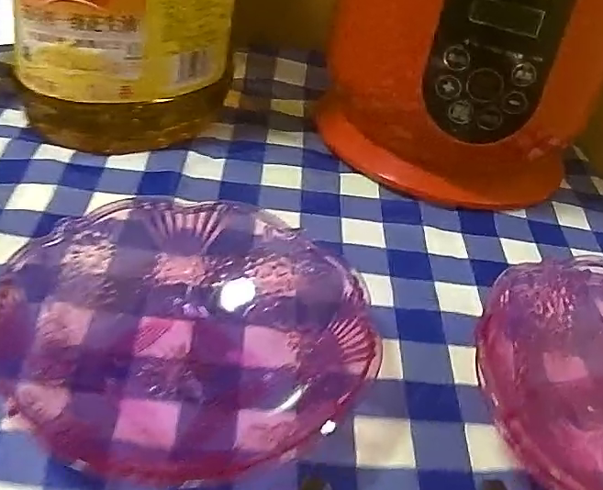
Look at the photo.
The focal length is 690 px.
d(the spot at (249, 273), the spot at (336, 306)) (centimetres): 6.5
d(the spot at (550, 343), the spot at (144, 202)) (centimetres): 25.9
d(the spot at (72, 38), the spot at (393, 165)) (centimetres): 23.8
